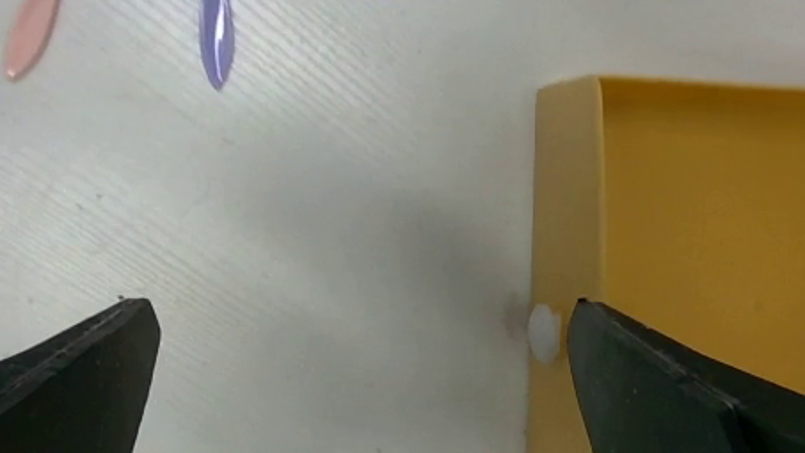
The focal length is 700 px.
In this image, how far are the gripper's fingertips from the pulled-out drawer at (756,253)?

roughly 22.3 cm

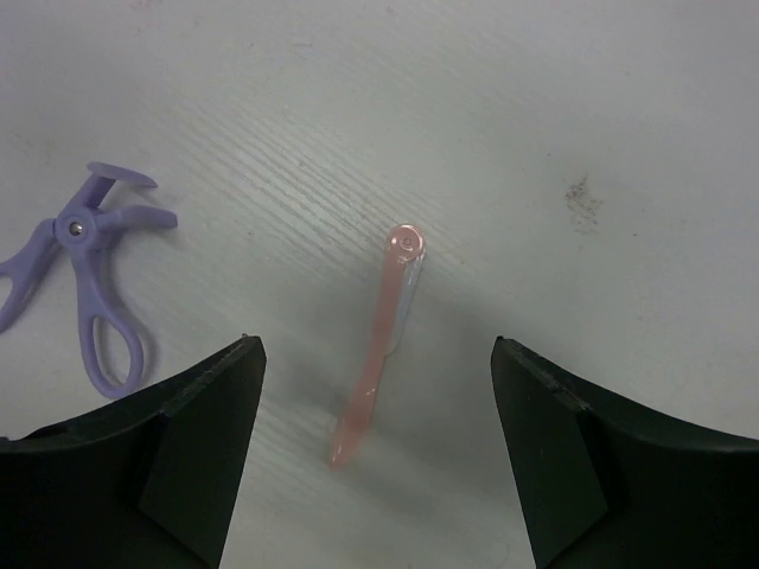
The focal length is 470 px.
In this image, how far are the gripper's fingertips from the pink stick at (382,344)?

roughly 4.3 cm

